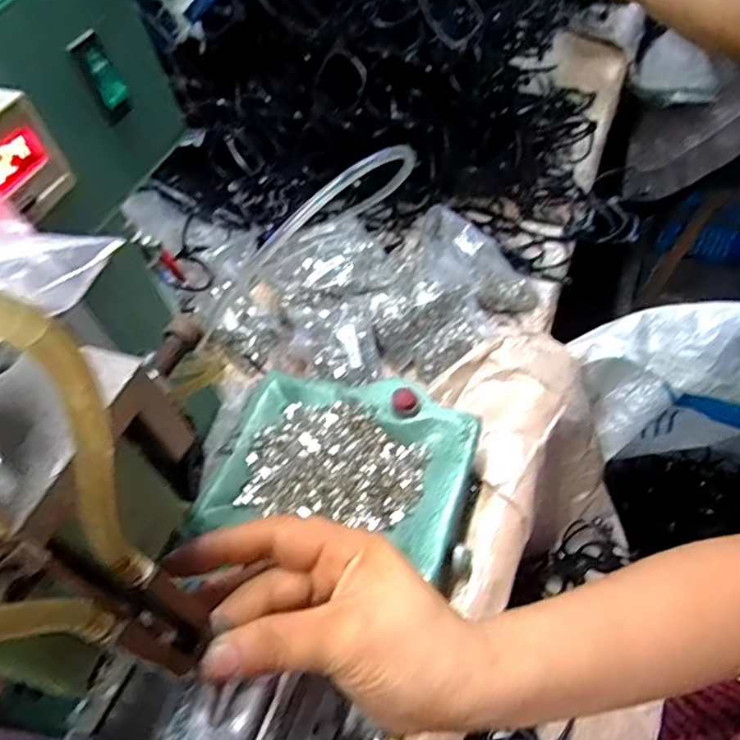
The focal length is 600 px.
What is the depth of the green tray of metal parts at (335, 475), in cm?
46.5
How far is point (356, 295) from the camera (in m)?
0.582
